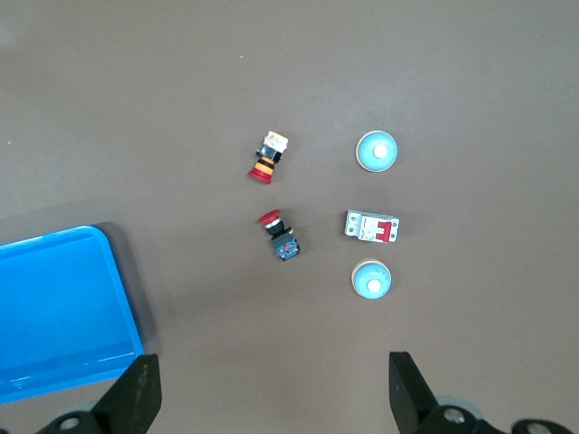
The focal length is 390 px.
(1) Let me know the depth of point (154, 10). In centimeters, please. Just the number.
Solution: 60.1
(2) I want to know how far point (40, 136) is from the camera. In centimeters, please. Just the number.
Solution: 63.9
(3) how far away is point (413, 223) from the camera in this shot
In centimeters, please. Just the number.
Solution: 63.0
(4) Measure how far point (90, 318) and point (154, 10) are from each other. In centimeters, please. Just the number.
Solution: 52.0
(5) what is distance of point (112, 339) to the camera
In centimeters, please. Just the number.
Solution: 68.4
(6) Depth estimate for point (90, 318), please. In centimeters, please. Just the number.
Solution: 67.9
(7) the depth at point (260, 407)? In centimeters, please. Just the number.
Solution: 69.3
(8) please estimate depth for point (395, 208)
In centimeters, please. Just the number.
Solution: 62.8
